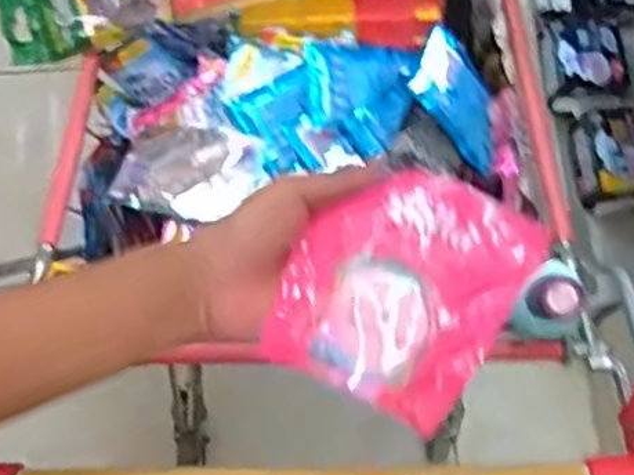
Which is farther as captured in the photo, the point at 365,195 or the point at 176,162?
the point at 176,162

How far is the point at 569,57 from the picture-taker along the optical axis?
1360 mm

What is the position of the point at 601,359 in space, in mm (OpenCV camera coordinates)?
(185, 79, 568)

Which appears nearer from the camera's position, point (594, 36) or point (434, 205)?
point (434, 205)

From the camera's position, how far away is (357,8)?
68.4 centimetres

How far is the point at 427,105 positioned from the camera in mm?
665

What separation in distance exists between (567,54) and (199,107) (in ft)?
2.811

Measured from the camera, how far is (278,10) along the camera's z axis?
27.39 inches

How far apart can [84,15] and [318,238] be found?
324mm

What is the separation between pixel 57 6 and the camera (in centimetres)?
68.4

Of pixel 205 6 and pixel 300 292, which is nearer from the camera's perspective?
pixel 300 292

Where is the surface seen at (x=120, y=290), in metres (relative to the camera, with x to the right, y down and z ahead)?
(-0.100, 0.027, 0.452)

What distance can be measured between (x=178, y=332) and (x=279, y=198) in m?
0.090

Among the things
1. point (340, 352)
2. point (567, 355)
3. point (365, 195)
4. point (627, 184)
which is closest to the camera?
point (340, 352)

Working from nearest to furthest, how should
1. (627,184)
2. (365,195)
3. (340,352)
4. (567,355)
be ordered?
(340,352) → (365,195) → (567,355) → (627,184)

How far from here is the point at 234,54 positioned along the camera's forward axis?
0.693m

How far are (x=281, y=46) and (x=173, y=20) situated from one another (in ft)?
0.285

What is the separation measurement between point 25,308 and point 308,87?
0.301 meters

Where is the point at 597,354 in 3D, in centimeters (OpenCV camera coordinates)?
(18.2, 7.6, 56.8)

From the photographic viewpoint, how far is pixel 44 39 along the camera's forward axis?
68.9 centimetres

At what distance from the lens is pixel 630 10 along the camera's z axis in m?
1.373

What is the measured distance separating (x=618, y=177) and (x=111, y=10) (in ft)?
2.843

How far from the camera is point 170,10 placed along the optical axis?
681 millimetres
